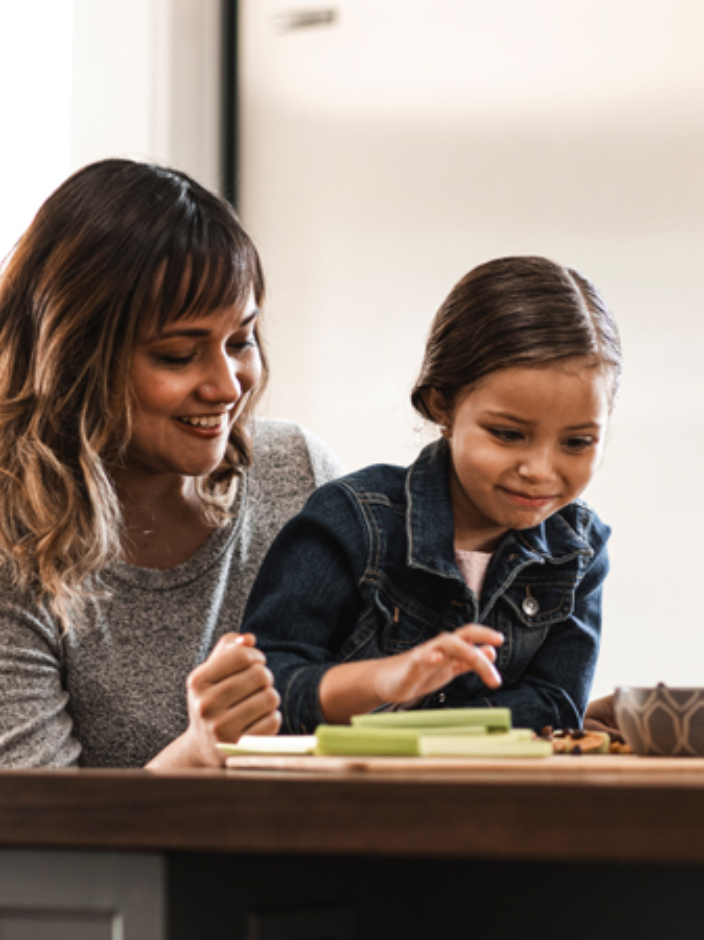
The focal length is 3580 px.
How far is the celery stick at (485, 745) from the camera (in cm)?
294.7
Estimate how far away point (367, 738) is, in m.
2.930
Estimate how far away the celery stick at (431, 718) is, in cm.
297.5
